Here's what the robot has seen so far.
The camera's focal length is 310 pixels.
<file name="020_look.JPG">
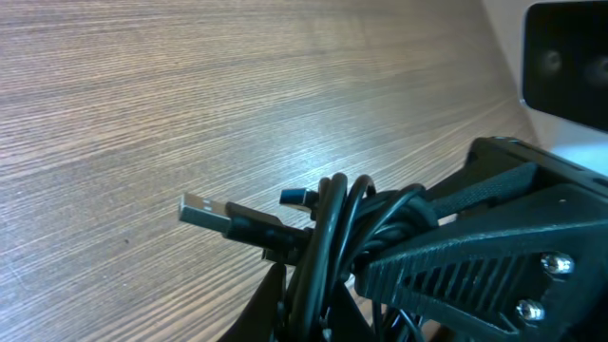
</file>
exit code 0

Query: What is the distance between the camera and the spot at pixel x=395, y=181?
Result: ~42.3 centimeters
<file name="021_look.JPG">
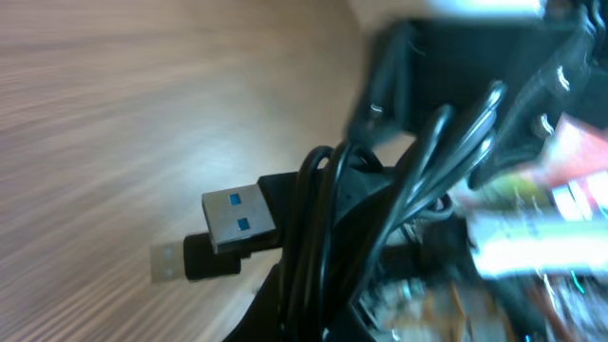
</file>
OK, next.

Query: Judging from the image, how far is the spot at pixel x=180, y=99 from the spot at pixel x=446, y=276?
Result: ~38.4 centimeters
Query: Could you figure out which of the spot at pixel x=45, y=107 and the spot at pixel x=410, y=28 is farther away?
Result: the spot at pixel x=45, y=107
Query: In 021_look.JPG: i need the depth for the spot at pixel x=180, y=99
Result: ~33.5 centimeters
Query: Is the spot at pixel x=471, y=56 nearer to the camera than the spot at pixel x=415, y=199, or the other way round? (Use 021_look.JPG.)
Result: the spot at pixel x=415, y=199
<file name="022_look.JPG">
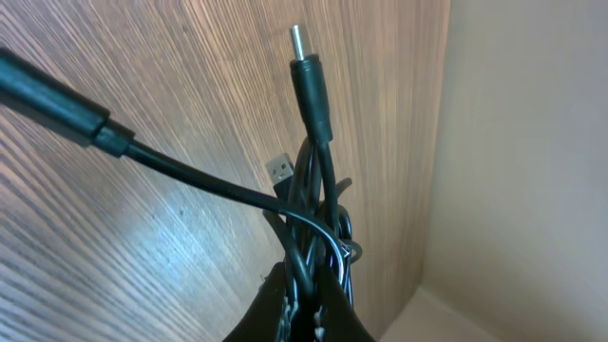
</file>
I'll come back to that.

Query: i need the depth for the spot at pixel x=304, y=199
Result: ~10.6 centimeters
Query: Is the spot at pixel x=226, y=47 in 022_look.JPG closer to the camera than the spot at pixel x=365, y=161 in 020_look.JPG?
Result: yes
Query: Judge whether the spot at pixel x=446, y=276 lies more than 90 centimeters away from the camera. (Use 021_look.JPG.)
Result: no
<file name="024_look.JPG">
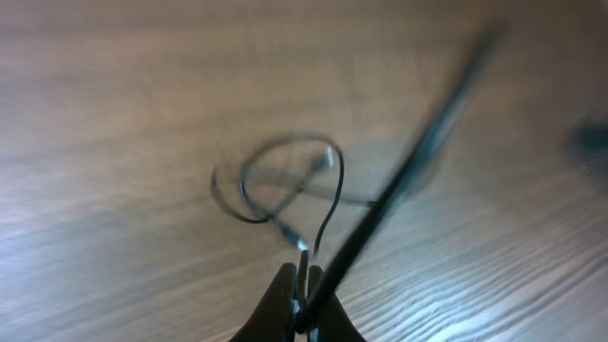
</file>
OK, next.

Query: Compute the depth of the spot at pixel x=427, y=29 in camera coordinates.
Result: ~39.2 centimeters
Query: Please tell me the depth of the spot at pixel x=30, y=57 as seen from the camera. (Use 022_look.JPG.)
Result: ~16.0 centimeters
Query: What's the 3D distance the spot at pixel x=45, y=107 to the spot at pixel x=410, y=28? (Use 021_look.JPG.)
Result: ~27.3 centimeters
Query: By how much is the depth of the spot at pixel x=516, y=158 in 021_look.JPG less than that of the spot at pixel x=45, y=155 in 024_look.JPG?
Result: 9.7 centimeters
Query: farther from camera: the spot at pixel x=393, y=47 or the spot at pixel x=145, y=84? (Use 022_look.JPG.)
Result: the spot at pixel x=393, y=47
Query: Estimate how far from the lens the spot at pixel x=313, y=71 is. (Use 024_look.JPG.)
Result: ~32.9 centimeters
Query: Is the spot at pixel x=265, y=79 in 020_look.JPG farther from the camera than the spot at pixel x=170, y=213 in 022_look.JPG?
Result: yes
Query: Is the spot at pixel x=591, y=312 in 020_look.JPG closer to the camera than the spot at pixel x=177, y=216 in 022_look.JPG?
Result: yes
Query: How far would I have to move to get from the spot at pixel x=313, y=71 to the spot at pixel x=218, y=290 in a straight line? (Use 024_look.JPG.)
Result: ~23.4 centimeters
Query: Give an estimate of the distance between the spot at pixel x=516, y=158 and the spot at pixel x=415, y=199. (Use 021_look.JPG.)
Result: ~7.7 centimeters
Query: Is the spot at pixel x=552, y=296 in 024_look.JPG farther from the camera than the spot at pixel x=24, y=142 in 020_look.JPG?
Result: yes
